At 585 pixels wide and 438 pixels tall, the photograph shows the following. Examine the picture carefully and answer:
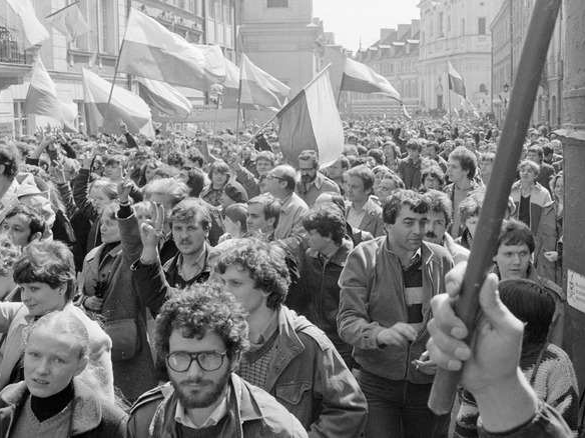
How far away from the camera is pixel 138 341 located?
17.0ft

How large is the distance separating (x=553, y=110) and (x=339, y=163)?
31956 millimetres

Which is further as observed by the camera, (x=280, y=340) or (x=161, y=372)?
(x=161, y=372)

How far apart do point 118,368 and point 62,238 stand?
2440 mm

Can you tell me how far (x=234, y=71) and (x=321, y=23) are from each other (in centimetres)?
5418

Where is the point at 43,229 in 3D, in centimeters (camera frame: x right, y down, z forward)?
(-169, 7, 618)

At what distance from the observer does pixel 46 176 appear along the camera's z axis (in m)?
9.10

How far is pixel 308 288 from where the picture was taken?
231 inches

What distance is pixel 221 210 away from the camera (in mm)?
8509

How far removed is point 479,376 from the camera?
196 cm

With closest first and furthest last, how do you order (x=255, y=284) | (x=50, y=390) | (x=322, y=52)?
(x=50, y=390) < (x=255, y=284) < (x=322, y=52)

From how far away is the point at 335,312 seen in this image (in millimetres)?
5749

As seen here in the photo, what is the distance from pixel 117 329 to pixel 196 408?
2275 millimetres

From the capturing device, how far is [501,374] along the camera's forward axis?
1.97 meters

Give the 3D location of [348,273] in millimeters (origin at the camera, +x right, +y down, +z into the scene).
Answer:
(307, 301, 4971)

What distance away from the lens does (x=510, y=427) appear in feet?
6.79

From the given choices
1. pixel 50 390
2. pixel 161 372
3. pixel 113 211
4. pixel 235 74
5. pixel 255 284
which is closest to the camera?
pixel 50 390

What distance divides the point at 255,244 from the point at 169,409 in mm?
1239

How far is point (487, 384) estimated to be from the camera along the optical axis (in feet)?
6.53

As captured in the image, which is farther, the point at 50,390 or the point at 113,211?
the point at 113,211

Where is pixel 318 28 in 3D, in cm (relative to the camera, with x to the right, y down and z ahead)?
(179, -1335, 6313)

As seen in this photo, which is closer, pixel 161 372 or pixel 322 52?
pixel 161 372

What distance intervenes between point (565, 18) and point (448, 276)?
11.8 ft
